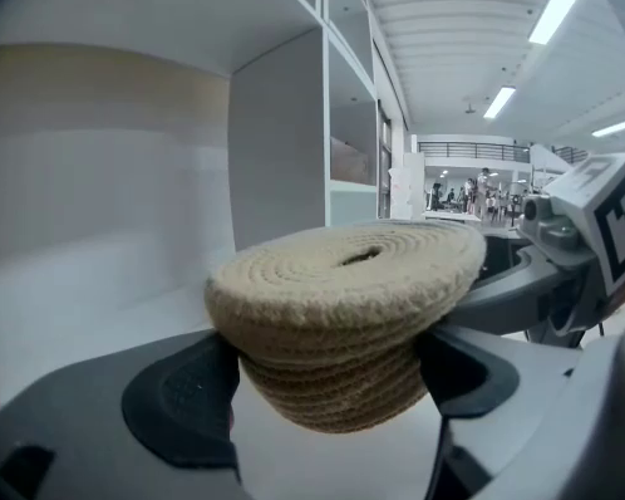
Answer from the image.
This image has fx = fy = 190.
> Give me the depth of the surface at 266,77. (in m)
Roughly 0.245 metres.
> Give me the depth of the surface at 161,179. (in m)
Roughly 0.332 metres.
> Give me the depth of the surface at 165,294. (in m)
Roughly 0.371 metres.
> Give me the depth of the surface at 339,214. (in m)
Roughly 0.526 metres.
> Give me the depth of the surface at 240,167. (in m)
Roughly 0.325 metres.
